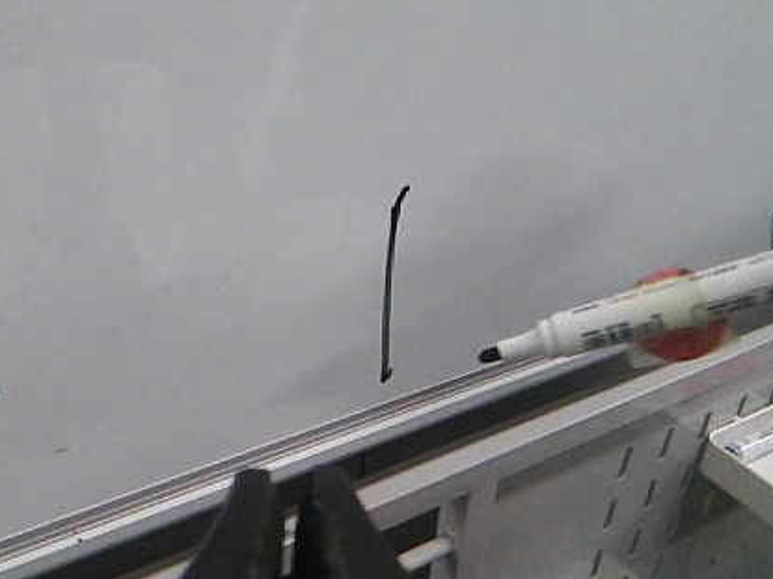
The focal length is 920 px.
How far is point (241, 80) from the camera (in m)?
0.299
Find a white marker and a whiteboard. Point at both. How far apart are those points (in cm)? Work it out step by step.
White marker: pixel (703, 296), depth ~ 26.8 cm
Whiteboard: pixel (60, 138), depth ~ 27.4 cm
Gap across the image ~ 19.4 cm
Depth gap = 27.4 - 26.8 = 0.6 cm
Total distance = sqrt(gap across the image**2 + depth gap**2) = sqrt(19.4**2 + 0.6**2) = 19.4 cm
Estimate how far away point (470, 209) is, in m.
0.383
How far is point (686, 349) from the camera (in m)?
0.280
